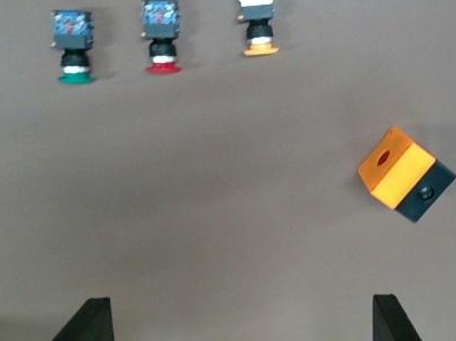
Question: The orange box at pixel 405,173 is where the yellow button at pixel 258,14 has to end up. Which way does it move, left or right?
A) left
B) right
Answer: B) right

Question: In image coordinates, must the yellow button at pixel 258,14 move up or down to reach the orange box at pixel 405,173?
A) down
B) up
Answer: A) down

